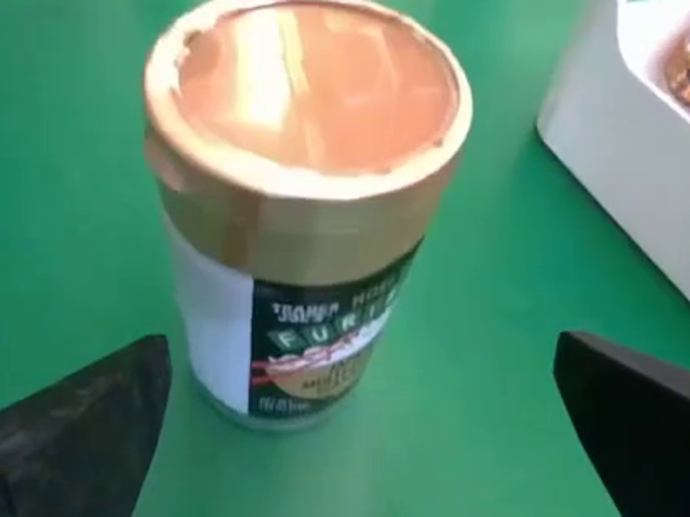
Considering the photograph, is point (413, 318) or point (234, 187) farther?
point (413, 318)

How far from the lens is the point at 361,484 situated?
0.16m

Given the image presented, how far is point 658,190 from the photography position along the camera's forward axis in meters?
0.22

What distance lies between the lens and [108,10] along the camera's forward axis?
284mm

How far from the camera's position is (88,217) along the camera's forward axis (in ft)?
0.67

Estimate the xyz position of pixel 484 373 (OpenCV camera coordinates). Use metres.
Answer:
(0.048, 0.040, 0.193)

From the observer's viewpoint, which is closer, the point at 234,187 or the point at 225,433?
the point at 234,187

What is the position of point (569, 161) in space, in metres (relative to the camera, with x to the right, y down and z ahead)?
(0.100, -0.043, 0.256)

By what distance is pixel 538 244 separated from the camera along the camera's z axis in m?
0.23

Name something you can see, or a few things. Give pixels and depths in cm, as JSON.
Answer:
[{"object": "tan-lidded round spice jar", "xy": [304, 188], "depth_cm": 8.1}]

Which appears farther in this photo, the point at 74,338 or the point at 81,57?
the point at 81,57

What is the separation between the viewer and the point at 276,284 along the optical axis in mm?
96

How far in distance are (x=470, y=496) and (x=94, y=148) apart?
0.19 m

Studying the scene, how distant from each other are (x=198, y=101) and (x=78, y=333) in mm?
119

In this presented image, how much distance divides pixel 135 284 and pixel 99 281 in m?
0.01

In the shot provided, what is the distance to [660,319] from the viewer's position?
0.22 metres

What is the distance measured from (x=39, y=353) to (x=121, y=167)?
3.39 inches

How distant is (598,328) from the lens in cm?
21.3
